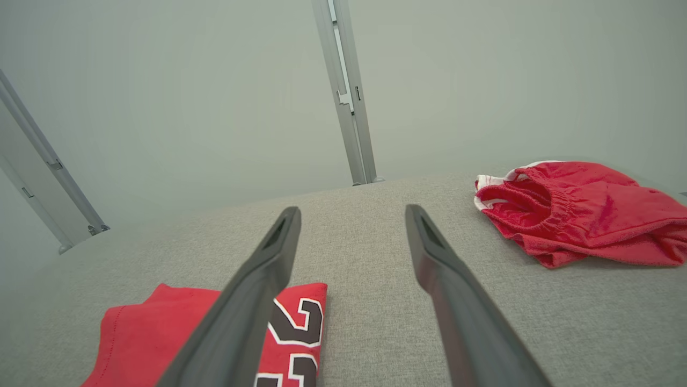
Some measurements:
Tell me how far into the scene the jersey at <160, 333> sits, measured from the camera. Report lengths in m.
0.229 meters
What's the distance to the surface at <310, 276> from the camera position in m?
0.290 meters
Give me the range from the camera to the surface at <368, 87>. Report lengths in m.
0.681 meters
